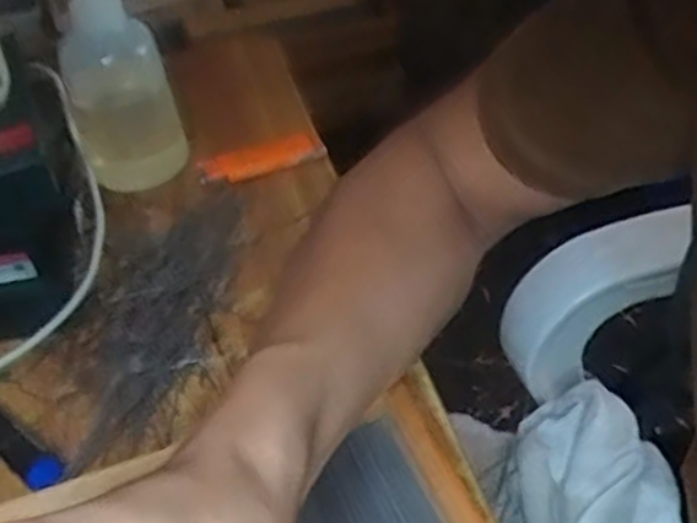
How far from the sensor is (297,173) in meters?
0.505

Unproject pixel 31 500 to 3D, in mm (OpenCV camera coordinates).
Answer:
(-128, 96, 321)

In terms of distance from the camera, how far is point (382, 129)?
1794 millimetres

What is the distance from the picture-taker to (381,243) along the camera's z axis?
35.1cm

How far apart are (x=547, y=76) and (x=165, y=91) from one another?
24.9 cm

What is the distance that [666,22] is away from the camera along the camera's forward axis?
28.3 cm

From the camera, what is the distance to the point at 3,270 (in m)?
0.399

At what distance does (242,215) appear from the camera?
478mm

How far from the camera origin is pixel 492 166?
1.243 feet

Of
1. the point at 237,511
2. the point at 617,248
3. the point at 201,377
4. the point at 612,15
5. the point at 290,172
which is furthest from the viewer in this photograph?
the point at 617,248

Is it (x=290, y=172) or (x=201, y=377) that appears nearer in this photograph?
(x=201, y=377)

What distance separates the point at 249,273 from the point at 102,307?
0.264 ft

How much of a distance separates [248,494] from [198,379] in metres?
0.172

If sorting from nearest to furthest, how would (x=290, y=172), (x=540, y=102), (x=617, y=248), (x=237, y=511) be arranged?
(x=237, y=511), (x=540, y=102), (x=290, y=172), (x=617, y=248)

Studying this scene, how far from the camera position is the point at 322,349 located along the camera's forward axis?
289 mm

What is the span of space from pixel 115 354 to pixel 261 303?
7.9cm

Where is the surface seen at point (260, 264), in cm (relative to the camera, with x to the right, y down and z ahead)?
(-4.9, 0.2, 44.9)

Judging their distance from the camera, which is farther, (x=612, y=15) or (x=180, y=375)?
(x=180, y=375)

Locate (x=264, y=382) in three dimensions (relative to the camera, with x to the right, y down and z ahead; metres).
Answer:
(-0.028, 0.041, 0.273)

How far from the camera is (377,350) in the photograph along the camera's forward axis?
0.316 meters

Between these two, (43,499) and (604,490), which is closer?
(43,499)

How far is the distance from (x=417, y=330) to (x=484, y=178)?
8.4cm

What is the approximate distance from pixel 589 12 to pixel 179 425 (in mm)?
250
